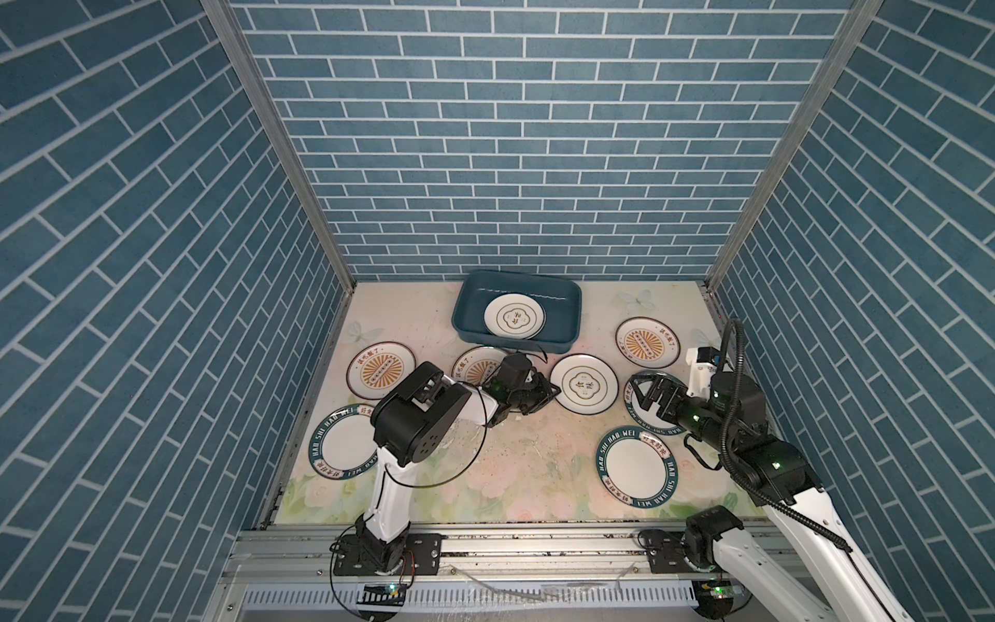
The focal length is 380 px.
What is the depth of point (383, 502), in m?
0.60
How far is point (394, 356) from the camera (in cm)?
106.2
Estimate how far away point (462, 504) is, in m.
0.82
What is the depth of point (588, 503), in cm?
81.6
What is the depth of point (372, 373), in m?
1.02
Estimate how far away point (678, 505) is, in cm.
82.1
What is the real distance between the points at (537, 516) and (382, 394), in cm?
48.0
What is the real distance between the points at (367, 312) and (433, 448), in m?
0.74
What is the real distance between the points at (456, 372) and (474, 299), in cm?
27.2
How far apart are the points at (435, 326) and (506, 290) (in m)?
0.25
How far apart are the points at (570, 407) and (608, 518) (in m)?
0.26
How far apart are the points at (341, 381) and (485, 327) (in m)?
0.41
